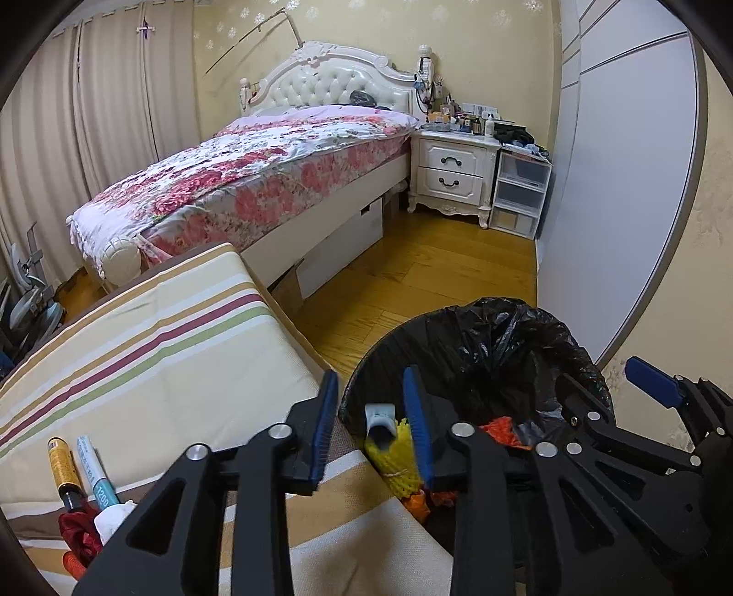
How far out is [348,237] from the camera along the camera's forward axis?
4.128 ft

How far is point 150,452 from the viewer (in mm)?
118

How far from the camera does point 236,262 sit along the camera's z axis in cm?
26.5

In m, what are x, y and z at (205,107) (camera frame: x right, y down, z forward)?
(-1.838, -2.229, 2.116)

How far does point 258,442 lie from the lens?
70 millimetres

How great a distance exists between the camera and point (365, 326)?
106.4cm

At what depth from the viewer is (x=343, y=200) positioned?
1.102 metres

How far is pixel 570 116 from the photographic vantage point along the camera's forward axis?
0.818 meters

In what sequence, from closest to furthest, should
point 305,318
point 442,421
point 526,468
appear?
1. point 526,468
2. point 442,421
3. point 305,318

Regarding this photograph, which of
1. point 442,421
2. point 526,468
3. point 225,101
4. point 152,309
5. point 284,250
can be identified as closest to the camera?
point 526,468

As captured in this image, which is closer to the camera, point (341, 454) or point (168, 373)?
point (341, 454)

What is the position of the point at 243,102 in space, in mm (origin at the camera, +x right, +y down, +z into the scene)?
(-1266, -2055, 2047)

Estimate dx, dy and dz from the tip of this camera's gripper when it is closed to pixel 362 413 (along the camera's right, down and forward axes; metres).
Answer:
(-0.007, 0.061, 0.112)

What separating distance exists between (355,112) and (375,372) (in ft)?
5.476

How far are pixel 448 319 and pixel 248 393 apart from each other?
0.730 feet

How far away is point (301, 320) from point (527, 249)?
52.12 inches

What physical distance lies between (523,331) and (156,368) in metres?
0.356

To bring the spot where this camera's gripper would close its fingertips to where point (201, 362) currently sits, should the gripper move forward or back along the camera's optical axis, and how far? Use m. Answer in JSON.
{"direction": "forward", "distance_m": 0.040}

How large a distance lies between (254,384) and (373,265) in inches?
47.93

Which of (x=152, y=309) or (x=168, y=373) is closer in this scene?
(x=168, y=373)

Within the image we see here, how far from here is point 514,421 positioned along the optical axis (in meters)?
0.277

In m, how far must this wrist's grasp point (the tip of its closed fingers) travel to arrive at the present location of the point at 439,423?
0.052

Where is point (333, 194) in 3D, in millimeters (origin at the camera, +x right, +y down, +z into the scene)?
(-143, -441, 1021)

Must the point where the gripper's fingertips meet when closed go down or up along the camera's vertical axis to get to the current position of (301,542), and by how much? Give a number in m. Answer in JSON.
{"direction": "down", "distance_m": 0.074}

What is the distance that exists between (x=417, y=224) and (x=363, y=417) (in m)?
1.570

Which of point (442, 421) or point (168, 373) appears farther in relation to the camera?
point (168, 373)

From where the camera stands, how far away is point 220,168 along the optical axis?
2.106ft
